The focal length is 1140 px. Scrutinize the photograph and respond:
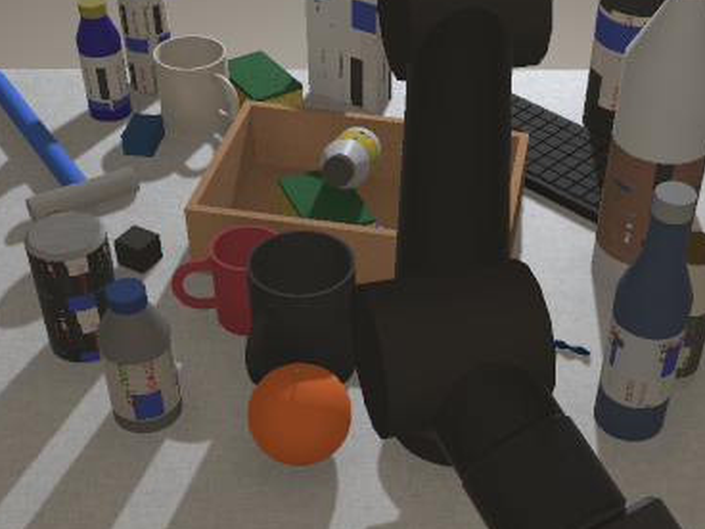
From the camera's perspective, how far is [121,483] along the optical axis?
0.906m

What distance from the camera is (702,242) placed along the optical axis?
907 mm

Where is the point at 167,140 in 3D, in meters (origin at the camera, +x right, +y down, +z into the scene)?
(-0.205, -0.137, 1.298)

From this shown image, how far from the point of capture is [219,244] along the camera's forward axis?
1.034 metres

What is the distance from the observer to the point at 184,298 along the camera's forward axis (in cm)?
103.4

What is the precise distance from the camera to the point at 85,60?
1286 mm

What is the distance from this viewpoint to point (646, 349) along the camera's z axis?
0.867m

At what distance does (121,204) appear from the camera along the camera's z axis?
1204mm

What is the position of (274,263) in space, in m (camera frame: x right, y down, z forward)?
(-0.066, 0.000, 0.988)

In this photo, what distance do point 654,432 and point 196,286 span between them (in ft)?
1.474

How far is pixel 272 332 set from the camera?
942 mm

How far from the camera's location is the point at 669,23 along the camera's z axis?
0.927m

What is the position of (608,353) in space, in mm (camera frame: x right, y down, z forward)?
(206, 72, 901)
